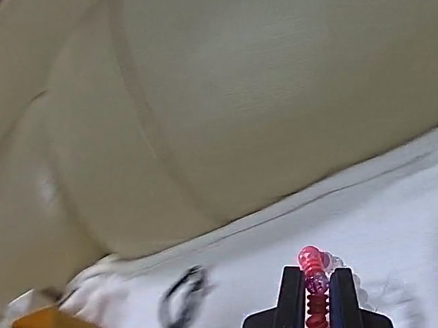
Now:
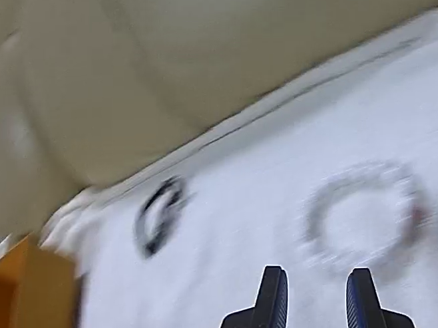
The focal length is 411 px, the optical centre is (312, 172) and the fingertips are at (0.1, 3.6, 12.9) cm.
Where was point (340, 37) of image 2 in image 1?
[354, 149]
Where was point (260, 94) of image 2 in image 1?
[279, 196]
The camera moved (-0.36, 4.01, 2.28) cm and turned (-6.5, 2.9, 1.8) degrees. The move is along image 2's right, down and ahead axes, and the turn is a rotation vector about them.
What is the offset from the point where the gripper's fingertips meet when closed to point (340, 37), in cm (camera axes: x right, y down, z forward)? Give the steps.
Match in image 1: (354, 149)
Lens distortion: too large to triangulate
Depth ≈ 26.2 cm
Right of the camera ≈ 1.9 cm
Down from the camera ≈ -9.0 cm
From the fingertips = (right, down, depth) - fingertips = (1.9, -9.0, 26.2) - (0.1, 3.6, 12.9) = (1.8, -12.6, 13.3) cm
Would closing now pinch that exact spot? no
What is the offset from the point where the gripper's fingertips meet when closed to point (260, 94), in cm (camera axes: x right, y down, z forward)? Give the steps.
Match in image 1: (279, 196)
Lens distortion: small
Corrected for the turn = (279, 196) rotated by (6.5, -2.9, -1.8) degrees = (258, 151)
Shift in y = 151 - 94 = 57 px
Pixels from centre = 151 - 172 = -21 px
Depth = (focal length * move down - pixels from centre * move ahead) / shift = (411 * 4.01 - (-21) * 2.28) / 57 = (1648.11 - (-47.88)) / 57 = 1695.99 / 57 = 29.8 cm
Right of the camera = (x - centre x) * depth / focal length = (260 - 312) * 29.8 / 411 = -3.8 cm
Down from the camera = (y - centre y) * depth / focal length = (94 - 172) * 29.8 / 411 = -5.7 cm
From the fingertips = (right, down, depth) - fingertips = (-3.8, -5.7, 29.8) - (0.1, 3.6, 12.9) = (-3.9, -9.3, 16.9) cm
Would closing now pinch that exact spot? no
